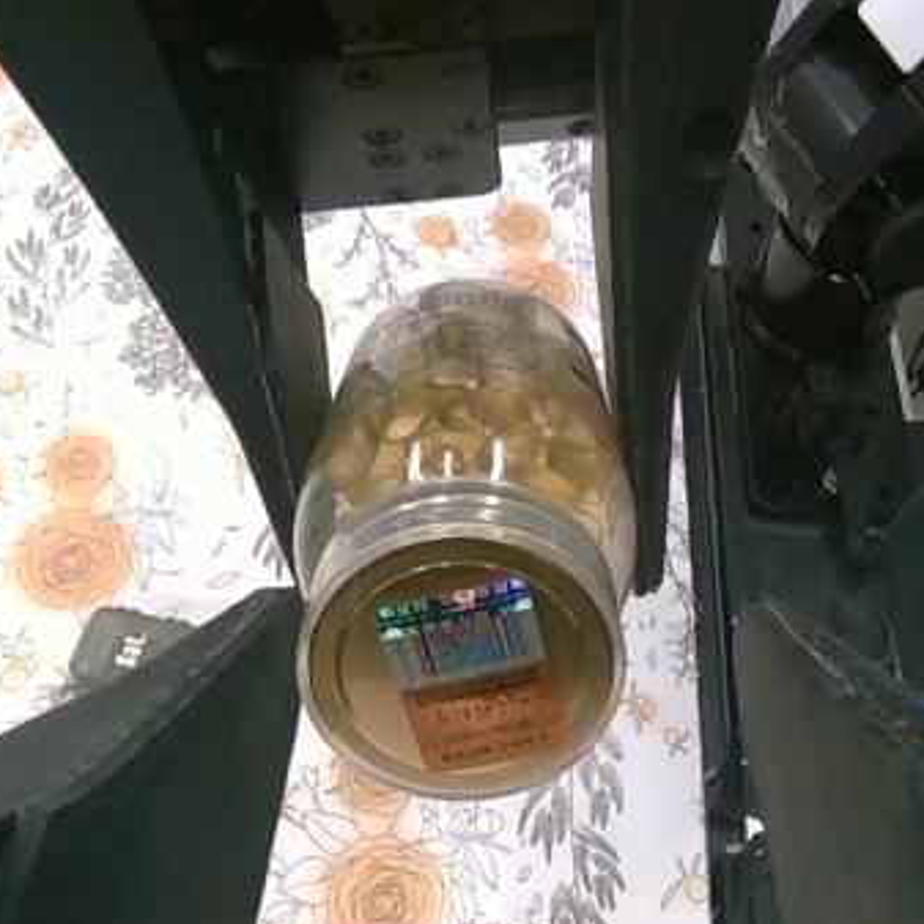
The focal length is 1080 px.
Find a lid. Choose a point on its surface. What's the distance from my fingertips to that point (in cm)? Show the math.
Where the fingertips would meet: pixel (519, 620), depth ~ 14.9 cm
Lid: pixel (462, 645), depth ~ 12.7 cm
Forward = object depth - fingertip depth = 12.7 - 14.9 = -2.2 cm
Right of the fingertips ~ -0.7 cm
Down from the fingertips ~ 0.0 cm
Straight-line distance = sqrt(forward**2 + right**2 + down**2) = sqrt((-2.2)**2 + (-0.7)**2 + 0.0**2) = 2.3 cm
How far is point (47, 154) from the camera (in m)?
0.498
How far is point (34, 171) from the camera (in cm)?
49.2
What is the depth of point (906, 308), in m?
0.480
